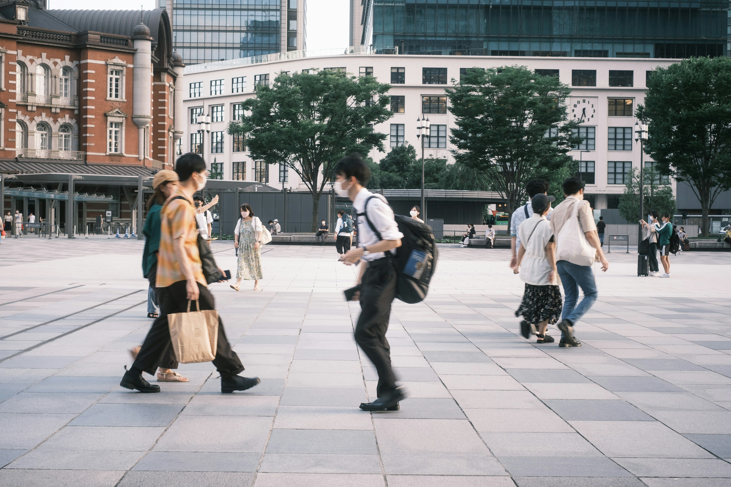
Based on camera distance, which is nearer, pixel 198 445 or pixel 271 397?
pixel 198 445

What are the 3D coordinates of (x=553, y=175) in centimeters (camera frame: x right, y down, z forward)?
(1276, -463, 4877)

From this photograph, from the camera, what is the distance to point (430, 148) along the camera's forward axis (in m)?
74.0

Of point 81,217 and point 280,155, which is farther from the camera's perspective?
point 81,217

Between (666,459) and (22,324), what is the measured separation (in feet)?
23.6

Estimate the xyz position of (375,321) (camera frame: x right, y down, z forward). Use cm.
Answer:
(7, 51, 468)

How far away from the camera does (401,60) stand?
73108 mm

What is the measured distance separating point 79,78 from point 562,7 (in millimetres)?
47378

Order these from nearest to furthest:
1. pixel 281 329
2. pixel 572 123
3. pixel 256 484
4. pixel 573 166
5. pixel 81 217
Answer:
pixel 256 484
pixel 281 329
pixel 572 123
pixel 81 217
pixel 573 166

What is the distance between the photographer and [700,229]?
51.6 metres

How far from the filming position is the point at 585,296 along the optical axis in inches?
298

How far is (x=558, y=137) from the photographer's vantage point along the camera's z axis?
3888cm

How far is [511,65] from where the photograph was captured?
2340 inches

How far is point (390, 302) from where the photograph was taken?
4.78 m

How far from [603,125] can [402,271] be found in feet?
241

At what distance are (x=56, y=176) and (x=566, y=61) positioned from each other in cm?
5049

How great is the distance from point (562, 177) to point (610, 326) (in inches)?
2143

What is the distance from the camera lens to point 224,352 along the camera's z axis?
5111 millimetres

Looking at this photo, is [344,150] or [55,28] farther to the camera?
[55,28]

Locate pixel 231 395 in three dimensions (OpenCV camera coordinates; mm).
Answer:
(-966, 1095, 5190)

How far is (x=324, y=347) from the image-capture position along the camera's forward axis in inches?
287

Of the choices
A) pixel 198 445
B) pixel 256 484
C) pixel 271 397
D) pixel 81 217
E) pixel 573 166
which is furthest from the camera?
pixel 573 166

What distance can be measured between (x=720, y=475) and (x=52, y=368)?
498cm
